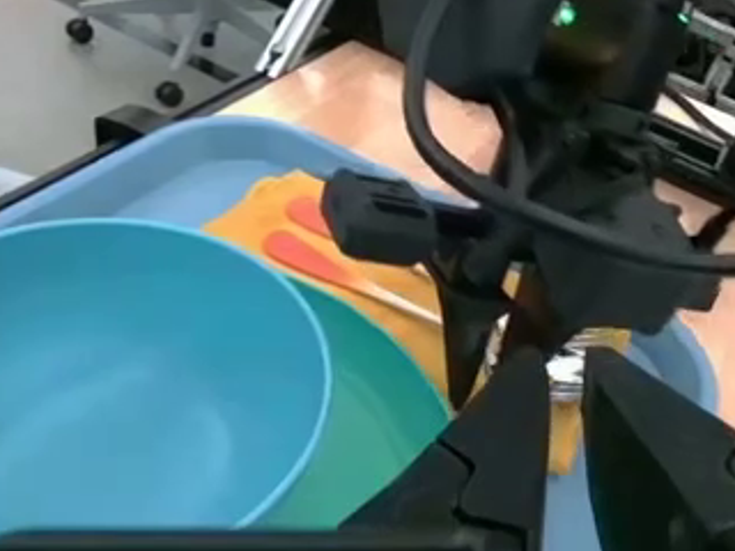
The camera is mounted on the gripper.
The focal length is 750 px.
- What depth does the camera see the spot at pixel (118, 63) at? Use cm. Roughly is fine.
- 217 centimetres.
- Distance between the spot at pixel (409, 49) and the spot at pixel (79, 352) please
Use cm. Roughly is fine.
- 17 centimetres.
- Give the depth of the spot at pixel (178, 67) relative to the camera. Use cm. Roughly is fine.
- 217 centimetres.
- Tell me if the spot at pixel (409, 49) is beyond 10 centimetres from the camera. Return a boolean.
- True
